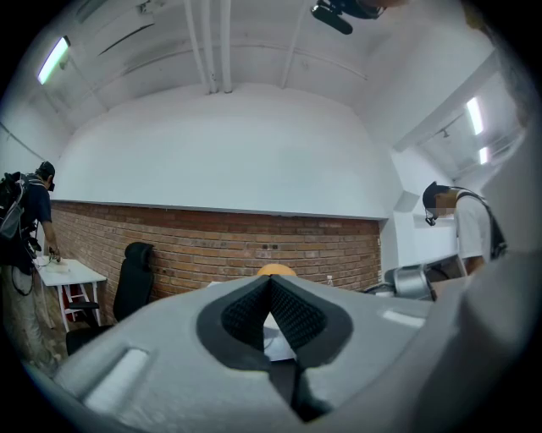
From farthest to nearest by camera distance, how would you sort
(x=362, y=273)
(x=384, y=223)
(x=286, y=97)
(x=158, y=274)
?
(x=286, y=97), (x=384, y=223), (x=362, y=273), (x=158, y=274)

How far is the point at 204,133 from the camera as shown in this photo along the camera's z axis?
90.1 cm

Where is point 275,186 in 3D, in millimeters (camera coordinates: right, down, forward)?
(30, -197, 872)

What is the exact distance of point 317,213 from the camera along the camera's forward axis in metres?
0.872

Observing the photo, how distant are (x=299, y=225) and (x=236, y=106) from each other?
1.288 metres

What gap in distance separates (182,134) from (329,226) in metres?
1.496

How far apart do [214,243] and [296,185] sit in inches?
28.45

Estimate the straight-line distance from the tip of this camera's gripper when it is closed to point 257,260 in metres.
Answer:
0.815

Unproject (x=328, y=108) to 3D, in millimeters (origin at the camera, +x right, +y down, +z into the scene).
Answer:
(707, -1327, 1244)

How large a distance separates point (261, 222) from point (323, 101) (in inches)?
70.10

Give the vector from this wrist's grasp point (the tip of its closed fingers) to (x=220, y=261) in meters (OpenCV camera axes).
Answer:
(-0.364, 0.277, 0.723)

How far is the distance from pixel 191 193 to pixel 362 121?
7.122ft

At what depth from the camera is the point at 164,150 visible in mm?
815

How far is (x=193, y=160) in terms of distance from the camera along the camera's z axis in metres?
0.832

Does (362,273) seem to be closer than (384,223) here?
Yes

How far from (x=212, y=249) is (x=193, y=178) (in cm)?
52.3

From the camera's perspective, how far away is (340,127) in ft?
3.846

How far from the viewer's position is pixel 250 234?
0.908 metres

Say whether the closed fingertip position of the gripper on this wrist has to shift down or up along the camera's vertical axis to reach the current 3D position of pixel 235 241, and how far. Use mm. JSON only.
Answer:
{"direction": "down", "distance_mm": 137}

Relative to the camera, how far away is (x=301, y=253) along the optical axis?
928 millimetres

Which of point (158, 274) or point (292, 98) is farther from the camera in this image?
point (292, 98)

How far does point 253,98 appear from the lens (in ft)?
3.589

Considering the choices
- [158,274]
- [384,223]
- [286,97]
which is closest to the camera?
[158,274]

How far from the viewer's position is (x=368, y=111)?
1.143m

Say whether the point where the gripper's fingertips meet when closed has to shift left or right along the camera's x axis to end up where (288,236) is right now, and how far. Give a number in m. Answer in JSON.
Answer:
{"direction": "right", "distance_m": 0.119}

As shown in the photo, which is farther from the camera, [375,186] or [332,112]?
[332,112]

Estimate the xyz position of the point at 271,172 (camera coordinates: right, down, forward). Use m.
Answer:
(0.000, -0.302, 0.892)
